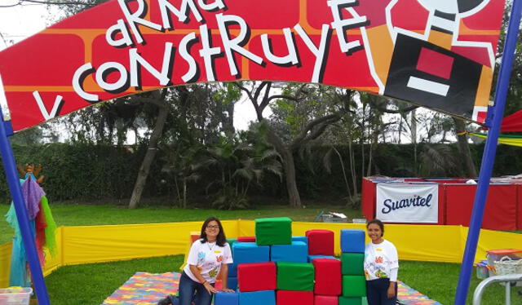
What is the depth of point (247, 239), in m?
7.023
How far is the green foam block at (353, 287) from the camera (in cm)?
598.4
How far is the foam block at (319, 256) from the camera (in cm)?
643.4
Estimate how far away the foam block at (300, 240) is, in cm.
690.6
